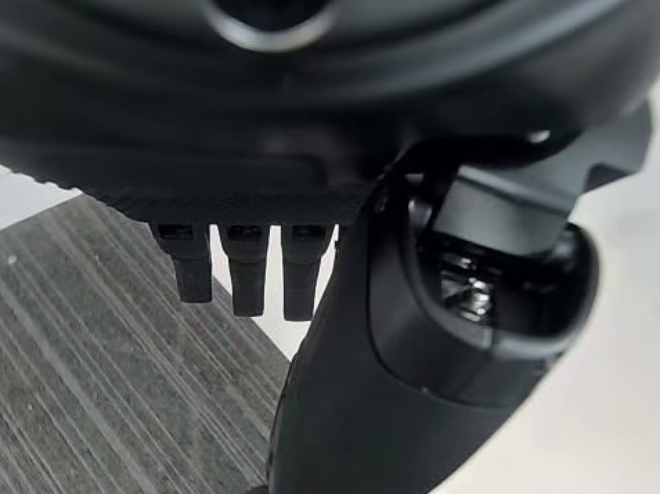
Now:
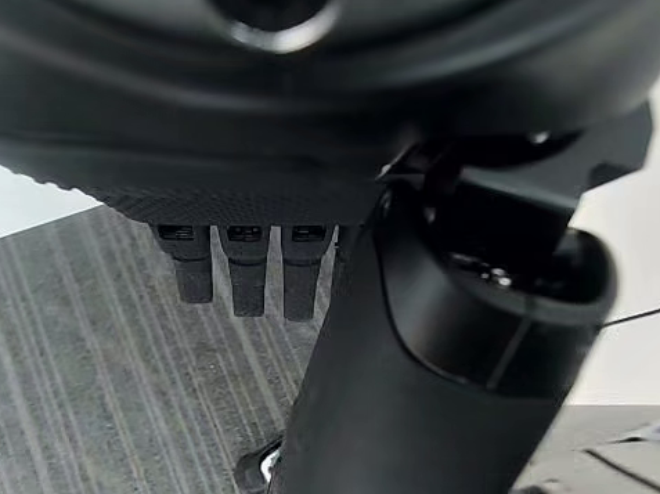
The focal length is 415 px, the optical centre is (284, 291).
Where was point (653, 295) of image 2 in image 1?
hidden
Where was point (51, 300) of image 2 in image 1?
out of view
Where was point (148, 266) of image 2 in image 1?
out of view
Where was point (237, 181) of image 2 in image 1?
on the gripper
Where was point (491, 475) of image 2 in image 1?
on the gripper
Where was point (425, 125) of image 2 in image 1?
on the gripper
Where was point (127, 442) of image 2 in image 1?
out of view
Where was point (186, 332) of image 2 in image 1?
[4, 385]
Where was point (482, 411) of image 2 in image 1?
on the gripper
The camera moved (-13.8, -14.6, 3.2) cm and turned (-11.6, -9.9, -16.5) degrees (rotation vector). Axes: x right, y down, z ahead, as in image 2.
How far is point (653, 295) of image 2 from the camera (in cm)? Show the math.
Same point in image 1: hidden, so can't triangulate
Depth by eye ≈ 30.5 cm
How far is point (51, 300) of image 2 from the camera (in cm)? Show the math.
Same point in image 1: out of view, so can't triangulate
Depth by eye ≈ 56.3 cm
